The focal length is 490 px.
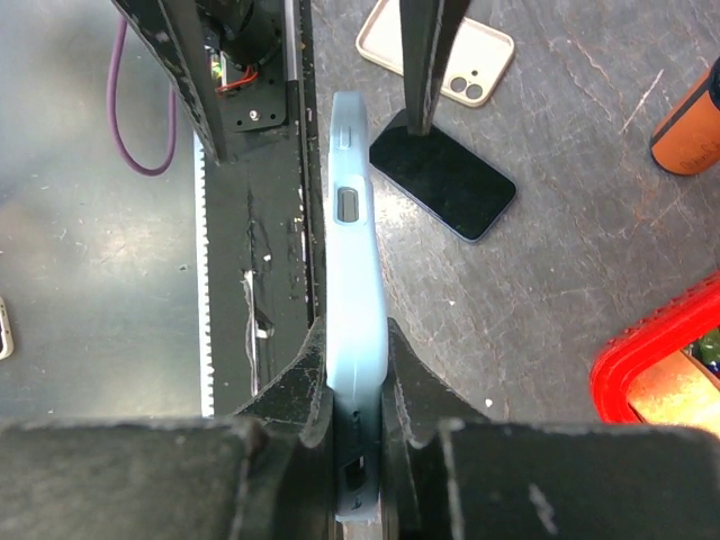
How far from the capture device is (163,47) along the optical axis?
0.430 feet

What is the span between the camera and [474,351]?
45.8cm

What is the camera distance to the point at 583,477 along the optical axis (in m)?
0.032

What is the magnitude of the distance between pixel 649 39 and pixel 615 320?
0.261 meters

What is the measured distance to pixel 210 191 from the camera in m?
0.545

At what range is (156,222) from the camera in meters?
0.560

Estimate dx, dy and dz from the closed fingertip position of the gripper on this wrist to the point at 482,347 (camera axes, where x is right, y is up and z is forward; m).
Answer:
(0.116, -0.055, 0.307)

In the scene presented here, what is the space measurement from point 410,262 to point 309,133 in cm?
18.0

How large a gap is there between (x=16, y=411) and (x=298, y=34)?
55.9 cm

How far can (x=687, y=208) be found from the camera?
42.1 centimetres

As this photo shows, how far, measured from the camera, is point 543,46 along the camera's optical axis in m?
0.466

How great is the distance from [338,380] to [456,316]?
384 mm

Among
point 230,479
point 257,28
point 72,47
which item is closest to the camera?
point 230,479

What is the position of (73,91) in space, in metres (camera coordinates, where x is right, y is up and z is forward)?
(-0.362, 0.226, 0.613)

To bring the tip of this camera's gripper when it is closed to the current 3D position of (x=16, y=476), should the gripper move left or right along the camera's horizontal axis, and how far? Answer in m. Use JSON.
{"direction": "left", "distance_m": 0.023}

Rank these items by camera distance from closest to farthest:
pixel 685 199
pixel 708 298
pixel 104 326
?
pixel 708 298, pixel 685 199, pixel 104 326

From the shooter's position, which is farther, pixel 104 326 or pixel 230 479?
pixel 104 326

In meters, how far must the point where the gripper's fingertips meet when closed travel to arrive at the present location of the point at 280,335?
0.373

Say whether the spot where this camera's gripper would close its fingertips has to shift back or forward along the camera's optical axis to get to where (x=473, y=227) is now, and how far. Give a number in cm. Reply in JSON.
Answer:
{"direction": "forward", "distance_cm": 31.0}

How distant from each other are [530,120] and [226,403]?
42.2cm

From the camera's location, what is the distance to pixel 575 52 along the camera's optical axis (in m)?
0.458

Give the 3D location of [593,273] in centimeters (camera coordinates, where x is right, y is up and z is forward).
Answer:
(21.2, -0.4, 43.6)

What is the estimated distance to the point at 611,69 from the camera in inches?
17.64

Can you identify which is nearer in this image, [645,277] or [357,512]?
[357,512]

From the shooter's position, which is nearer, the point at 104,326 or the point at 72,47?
the point at 104,326

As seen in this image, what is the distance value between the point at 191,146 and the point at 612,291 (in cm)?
46.7

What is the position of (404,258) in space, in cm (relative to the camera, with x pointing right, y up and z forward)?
(4.4, 1.2, 48.4)
